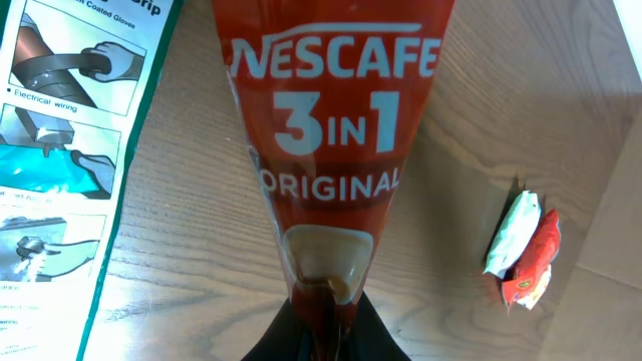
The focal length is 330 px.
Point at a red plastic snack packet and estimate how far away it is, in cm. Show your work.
Pixel: (538, 256)
Edges: (507, 304), (558, 223)
Size in the image = √((558 - 507)² + (304 - 223)²) = 96 px
Physical size ≈ 15.6 cm
Distance from the camera = focal length × physical size / size in the image = 330 × 15.6 / 96 = 53.6 cm
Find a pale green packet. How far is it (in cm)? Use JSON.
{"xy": [83, 46], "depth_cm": 15.5}
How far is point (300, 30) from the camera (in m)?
0.055
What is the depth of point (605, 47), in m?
0.542
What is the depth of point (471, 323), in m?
0.511
